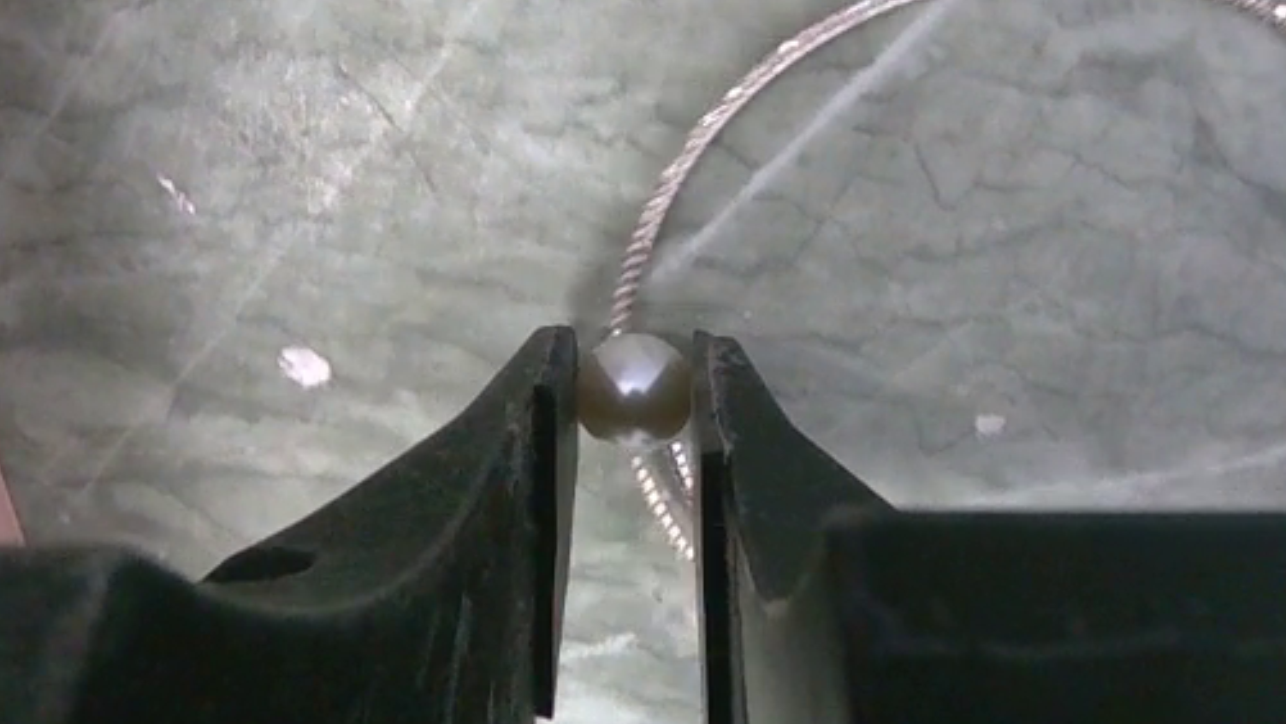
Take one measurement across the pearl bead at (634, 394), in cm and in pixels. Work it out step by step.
Actual span ≈ 1.5 cm
Edges: (634, 335), (634, 445)
Apparent span = 445 - 335 = 110 px
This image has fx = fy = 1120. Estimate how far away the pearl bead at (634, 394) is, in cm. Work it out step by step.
Distance = focal length × actual span / apparent span = 1120 × 1.5 / 110 = 15.3 cm
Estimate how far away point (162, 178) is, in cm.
15.0
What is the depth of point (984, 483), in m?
0.160
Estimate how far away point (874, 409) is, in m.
0.157
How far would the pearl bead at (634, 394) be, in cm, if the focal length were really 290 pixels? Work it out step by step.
Distance = focal length × actual span / apparent span = 290 × 1.5 / 110 = 4.0 cm
